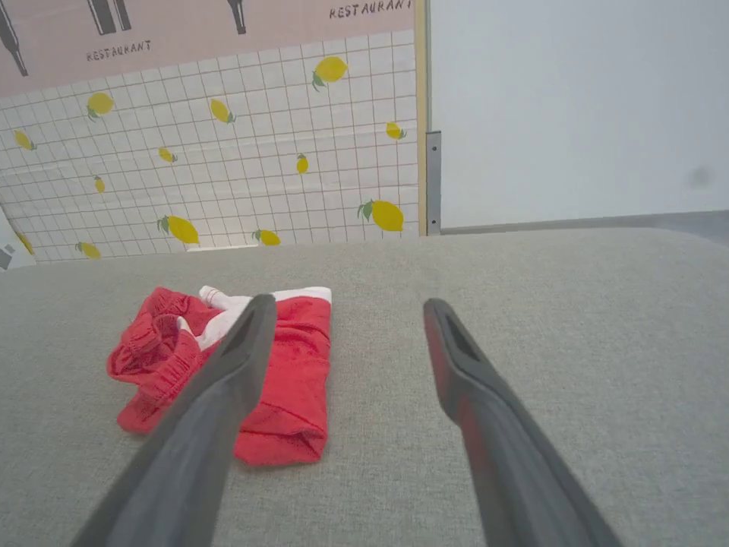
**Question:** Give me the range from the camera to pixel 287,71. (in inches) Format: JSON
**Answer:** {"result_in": 32.4}

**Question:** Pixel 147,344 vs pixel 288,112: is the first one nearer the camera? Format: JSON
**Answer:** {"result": true}

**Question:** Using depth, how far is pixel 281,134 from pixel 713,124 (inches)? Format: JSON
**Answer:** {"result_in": 42.0}

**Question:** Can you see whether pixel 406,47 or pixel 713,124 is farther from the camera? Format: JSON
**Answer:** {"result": "pixel 713,124"}

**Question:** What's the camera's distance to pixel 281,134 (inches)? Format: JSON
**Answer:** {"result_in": 35.1}

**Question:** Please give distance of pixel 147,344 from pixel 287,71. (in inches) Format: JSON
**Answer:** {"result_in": 30.6}

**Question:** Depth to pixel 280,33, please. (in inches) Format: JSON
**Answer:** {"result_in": 31.0}

